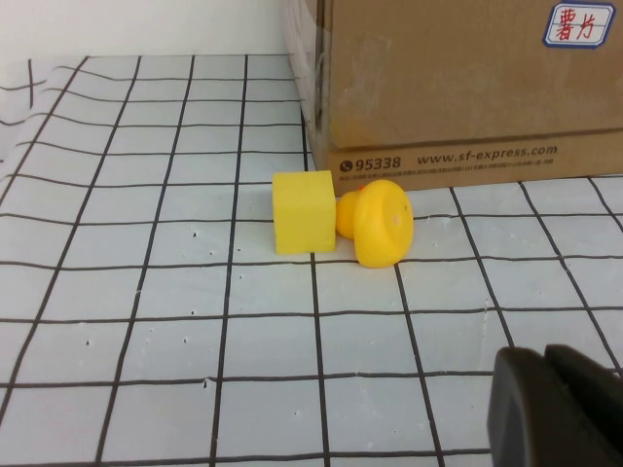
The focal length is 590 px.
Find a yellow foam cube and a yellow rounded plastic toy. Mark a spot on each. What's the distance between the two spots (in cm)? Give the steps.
Yellow foam cube: pixel (304, 195), depth ≈ 33.3 cm
Yellow rounded plastic toy: pixel (375, 214), depth ≈ 31.9 cm
Offset in the image plane ≈ 4.0 cm
Depth offset = 33.3 - 31.9 = 1.4 cm
Straight-line distance = √(offset in the image plane² + depth offset²) = √(4.0² + 1.4²) = 4.2 cm
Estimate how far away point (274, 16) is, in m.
0.532
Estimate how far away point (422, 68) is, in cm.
32.8
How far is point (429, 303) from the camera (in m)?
0.319
